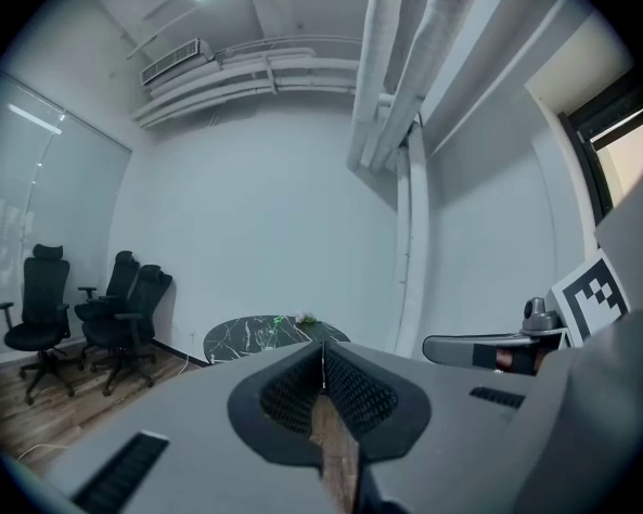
Operator: Which sits in front relative to the camera, the spot at <349, 126> or the spot at <429, 254>?
Robot: The spot at <429, 254> is closer to the camera.
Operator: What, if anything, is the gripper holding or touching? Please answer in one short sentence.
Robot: The gripper does not appear to be holding anything.
Operator: what depth is the spot at <455, 197> at
Robot: Around 0.75 metres.
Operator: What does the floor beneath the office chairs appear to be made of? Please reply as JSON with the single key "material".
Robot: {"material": "wood or wood-look planks"}
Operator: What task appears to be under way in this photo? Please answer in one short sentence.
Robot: No specific task is evident, although the gripper appears to be facing a dark, marble-patterned table with small green items on it.
Operator: From the camera, how far is the table seen at <238, 336>?
Robot: It's about 0.79 metres away.
